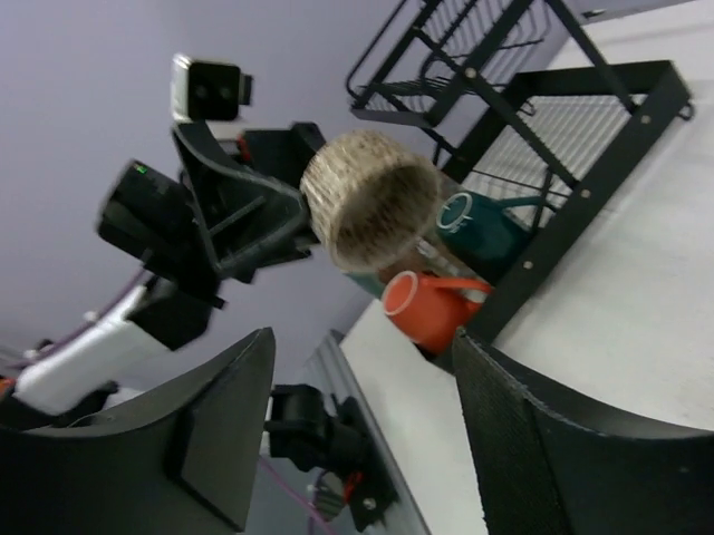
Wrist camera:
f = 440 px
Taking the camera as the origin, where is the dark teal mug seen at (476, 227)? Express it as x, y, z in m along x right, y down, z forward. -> (0.115, -0.048, 0.455)
